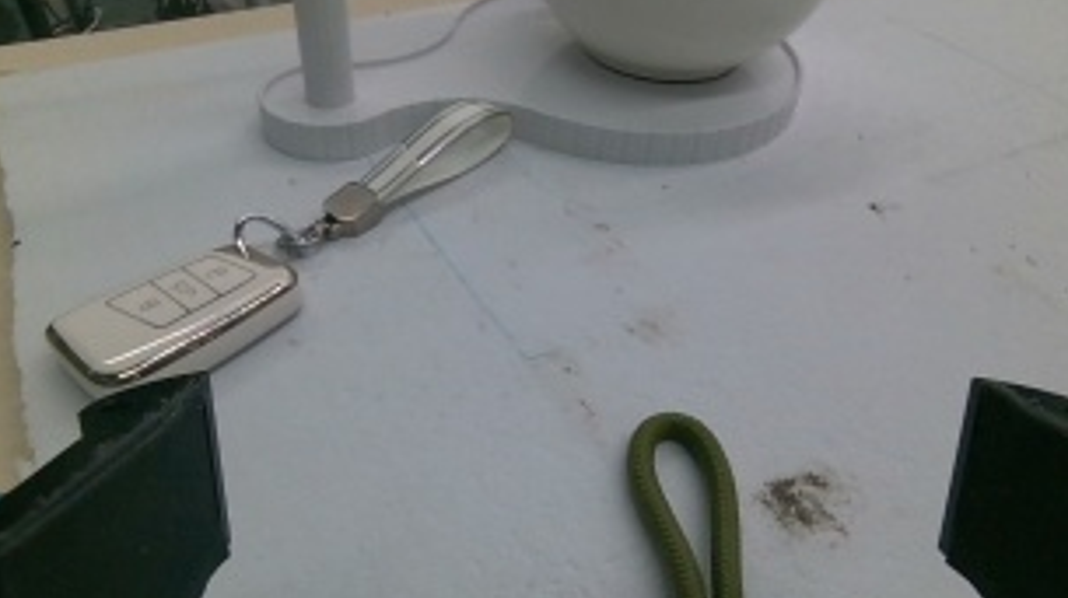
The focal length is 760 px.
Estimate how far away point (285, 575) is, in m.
0.181
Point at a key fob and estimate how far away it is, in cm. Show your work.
Pixel: (176, 323)
Endpoints: (68, 370), (294, 275)
Apparent size = √((294 − 68)² + (370 − 275)²) = 245 px
True size ≈ 6.7 cm
Depth = focal length × true size / apparent size = 760 × 6.7 / 245 = 20.8 cm
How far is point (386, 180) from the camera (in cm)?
27.9
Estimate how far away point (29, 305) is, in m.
0.238
